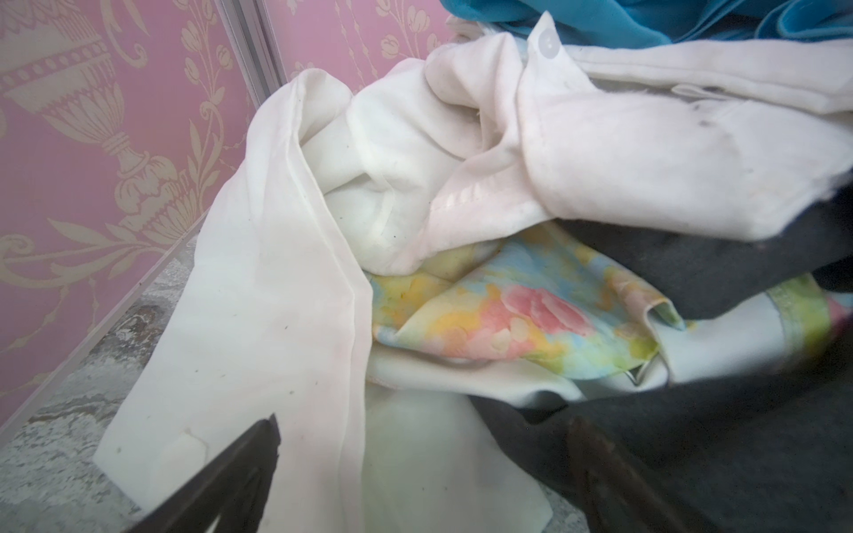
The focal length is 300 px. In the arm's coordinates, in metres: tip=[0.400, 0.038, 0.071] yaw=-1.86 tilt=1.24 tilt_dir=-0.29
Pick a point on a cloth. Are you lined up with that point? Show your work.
Cloth: pixel (602, 23)
Going straight down, the gripper lands at: (420, 478)
Gap right in the picture: about 0.100 m
Gap up in the picture: about 0.172 m
Picture right, in the arm's axes = (cos(yaw), sin(yaw)) = (cos(-1.86), sin(-1.86)) = (-0.285, -0.958)
Picture up, in the arm's axes = (-sin(yaw), cos(yaw)) = (0.958, -0.285)
Move = gap right * picture right + gap up * picture up = 0.100 * (-0.285, -0.958) + 0.172 * (0.958, -0.285) = (0.136, -0.145) m
New position = tip + move = (0.400, 0.038) + (0.136, -0.145) = (0.536, -0.107) m
Length of the move = sqrt(0.136^2 + (-0.145)^2) = 0.199 m
Lined up (within 0.02 m)? 0.199 >= 0.02, so no
